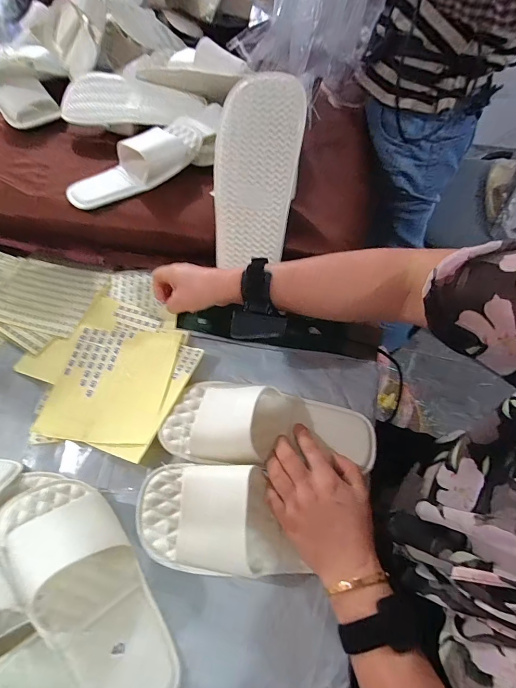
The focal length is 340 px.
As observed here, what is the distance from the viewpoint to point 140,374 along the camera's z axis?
480 millimetres

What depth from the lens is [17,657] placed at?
29.4 cm

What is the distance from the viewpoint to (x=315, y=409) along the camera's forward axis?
1.440 feet

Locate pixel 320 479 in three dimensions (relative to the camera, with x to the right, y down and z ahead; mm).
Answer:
(64, 139, 353)

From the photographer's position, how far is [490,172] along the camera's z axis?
1.043m

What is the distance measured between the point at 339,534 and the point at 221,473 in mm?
130

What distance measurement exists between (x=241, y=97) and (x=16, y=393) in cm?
49.9

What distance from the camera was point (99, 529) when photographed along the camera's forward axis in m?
0.334

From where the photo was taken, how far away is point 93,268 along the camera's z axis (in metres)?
0.593

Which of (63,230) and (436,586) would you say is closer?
(436,586)

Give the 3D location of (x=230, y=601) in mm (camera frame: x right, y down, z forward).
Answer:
(-28, 254, 339)

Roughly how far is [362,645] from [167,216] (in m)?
0.560

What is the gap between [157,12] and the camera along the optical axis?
82.7 centimetres

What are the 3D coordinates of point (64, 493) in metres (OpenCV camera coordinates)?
(-0.212, 0.163, 0.375)

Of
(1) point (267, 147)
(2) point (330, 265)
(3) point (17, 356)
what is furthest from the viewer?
(3) point (17, 356)

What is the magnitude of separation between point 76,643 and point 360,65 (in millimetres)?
869

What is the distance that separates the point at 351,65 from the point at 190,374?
23.37 inches

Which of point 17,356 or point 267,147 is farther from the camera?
point 17,356

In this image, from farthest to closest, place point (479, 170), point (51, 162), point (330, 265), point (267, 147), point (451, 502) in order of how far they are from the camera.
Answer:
point (479, 170)
point (51, 162)
point (267, 147)
point (330, 265)
point (451, 502)

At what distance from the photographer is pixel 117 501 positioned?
395mm

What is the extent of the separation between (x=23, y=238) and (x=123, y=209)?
0.615ft

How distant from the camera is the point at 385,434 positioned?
57.7 centimetres

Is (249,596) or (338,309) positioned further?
(338,309)
